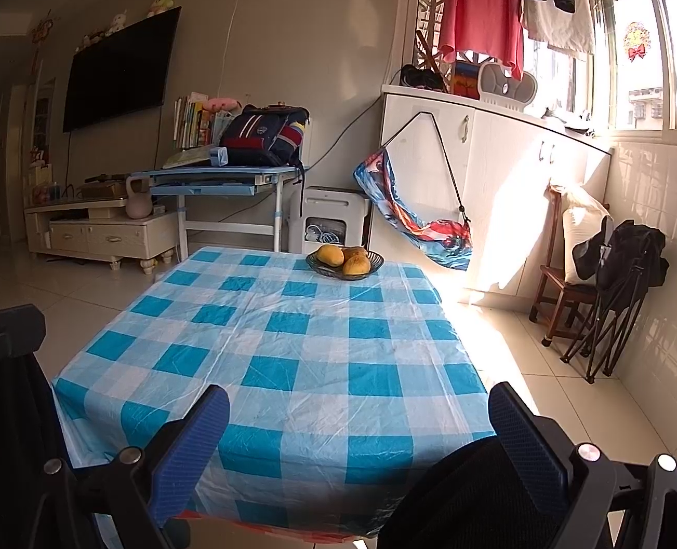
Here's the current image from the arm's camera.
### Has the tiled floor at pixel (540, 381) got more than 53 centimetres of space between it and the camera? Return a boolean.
true

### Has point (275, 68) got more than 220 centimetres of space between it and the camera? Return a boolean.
false

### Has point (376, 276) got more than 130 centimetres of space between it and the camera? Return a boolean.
false

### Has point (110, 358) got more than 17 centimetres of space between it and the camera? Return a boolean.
true

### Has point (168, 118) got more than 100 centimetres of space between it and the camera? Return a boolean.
true

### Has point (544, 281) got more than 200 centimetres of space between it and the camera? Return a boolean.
false

